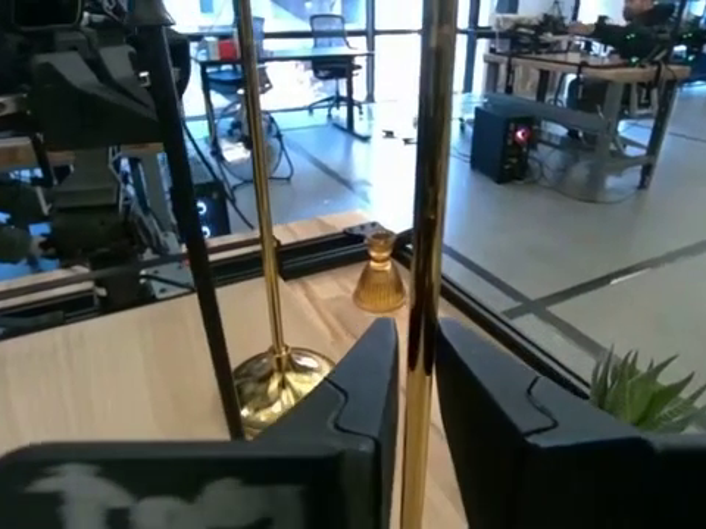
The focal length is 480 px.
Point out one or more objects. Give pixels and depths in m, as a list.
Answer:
- gold stem (427, 221): 0.087 m

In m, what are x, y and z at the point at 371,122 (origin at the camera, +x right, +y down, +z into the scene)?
(0.199, -1.480, 4.972)

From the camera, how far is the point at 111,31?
1.074ft

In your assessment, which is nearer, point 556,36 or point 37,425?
point 37,425

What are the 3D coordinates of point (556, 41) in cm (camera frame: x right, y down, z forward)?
(149.4, -163.3, 338.8)

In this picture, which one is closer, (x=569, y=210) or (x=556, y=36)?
(x=569, y=210)

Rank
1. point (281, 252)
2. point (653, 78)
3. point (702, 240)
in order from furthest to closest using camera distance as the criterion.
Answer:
point (653, 78) > point (702, 240) > point (281, 252)

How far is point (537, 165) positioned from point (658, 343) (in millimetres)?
1976

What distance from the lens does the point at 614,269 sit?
2335mm

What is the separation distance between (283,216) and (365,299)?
7.879ft

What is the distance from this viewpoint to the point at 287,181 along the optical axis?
11.552ft

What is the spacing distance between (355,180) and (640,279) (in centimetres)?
202.0

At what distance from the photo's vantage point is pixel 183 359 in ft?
0.98

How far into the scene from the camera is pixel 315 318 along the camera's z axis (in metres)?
0.59

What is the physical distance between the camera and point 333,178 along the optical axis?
3.58m

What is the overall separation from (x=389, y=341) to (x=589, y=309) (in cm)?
222.5

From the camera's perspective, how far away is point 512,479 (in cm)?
6.4

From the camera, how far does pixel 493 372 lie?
7.6 cm
